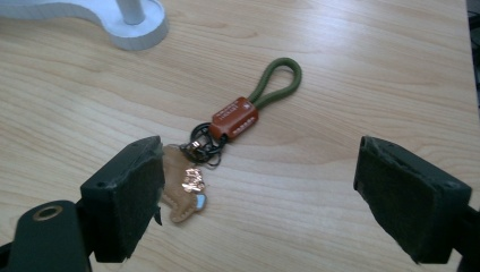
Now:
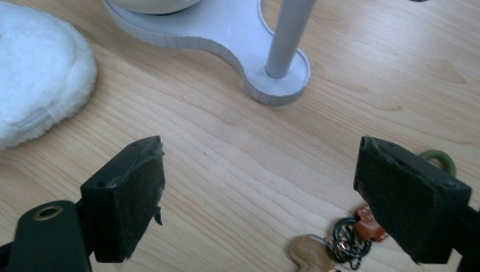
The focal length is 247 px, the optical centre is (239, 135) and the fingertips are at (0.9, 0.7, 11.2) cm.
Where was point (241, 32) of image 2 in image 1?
out of view
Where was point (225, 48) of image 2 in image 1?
[84, 7]
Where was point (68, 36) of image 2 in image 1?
out of view
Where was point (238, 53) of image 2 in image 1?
[97, 11]
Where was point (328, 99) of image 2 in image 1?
[190, 37]
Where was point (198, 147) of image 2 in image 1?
[64, 94]
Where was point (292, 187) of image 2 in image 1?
[155, 111]
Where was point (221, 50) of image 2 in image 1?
[82, 11]
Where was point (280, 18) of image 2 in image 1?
out of view
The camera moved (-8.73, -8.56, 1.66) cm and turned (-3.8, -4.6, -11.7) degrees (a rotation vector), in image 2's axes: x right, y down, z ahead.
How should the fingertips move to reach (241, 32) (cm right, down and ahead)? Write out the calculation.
In image 1: out of view, so can't triangulate
Depth by eye ~ 22.6 cm
Right of the camera = (x - centre x) * depth / focal length = (241 - 239) * 22.6 / 247 = 0.2 cm
Down from the camera = (y - centre y) * depth / focal length = (32 - 135) * 22.6 / 247 = -9.4 cm
From the fingertips = (right, down, depth) - fingertips = (0.2, -9.4, 22.6) - (0.9, 0.7, 11.2) = (-0.7, -10.1, 11.4) cm
Between the fingers? no
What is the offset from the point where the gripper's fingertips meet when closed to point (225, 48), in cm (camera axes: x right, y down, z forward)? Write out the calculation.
In image 1: (84, 7)
Lens distortion: small
With the camera's turn undone = (84, 7) rotated by (3.8, 4.6, 11.7) degrees = (135, -36)
Parallax in x = 135 - 225 = -90 px
Pixels from centre = 135 - 239 = -104 px
Depth = (focal length * move right - pixels from centre * move ahead) / parallax = (247 * (-8.73) - (-104) * 1.66) / (-90) = (-2156.31 - (-172.64)) / (-90) = -1983.67 / (-90) = 22.0 cm
Right of the camera = (x - centre x) * depth / focal length = (225 - 239) * 22.0 / 247 = -1.2 cm
Down from the camera = (y - centre y) * depth / focal length = (48 - 135) * 22.0 / 247 = -7.7 cm
From the fingertips = (right, down, depth) - fingertips = (-1.2, -7.7, 22.0) - (0.9, 0.7, 11.2) = (-2.1, -8.4, 10.8) cm
Between the fingers? no
